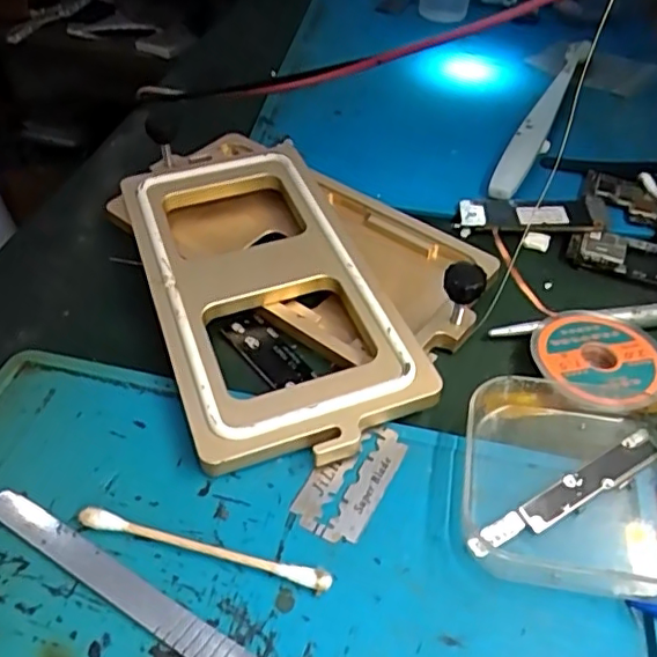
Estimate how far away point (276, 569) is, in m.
0.18
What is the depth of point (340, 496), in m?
0.20
